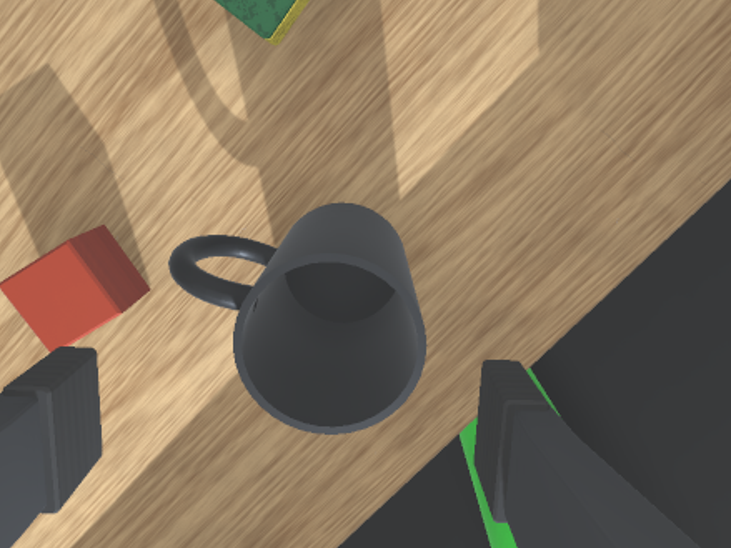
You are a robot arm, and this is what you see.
Input: Compared to point <277, 19>, how much farther from the lens is point <701, 147>?
Output: 1.8 in
Input: Need depth of the cube located at <75, 288> from the camera.
Output: 10.7 in
Input: How far into the scene is the mug located at <318, 318>, counting from the camera?
Output: 12.3 in
Input: Tell me the distance from the camera to point <686, 165>.
Output: 11.7 in
Input: Check the photo: how much farther is point <628, 435> than point <437, 124>?
Output: 6.3 in
Input: distance camera point <463, 505>
Output: 21.9 in
Input: what is distance of point <328, 102> to the camera
Output: 11.4 in
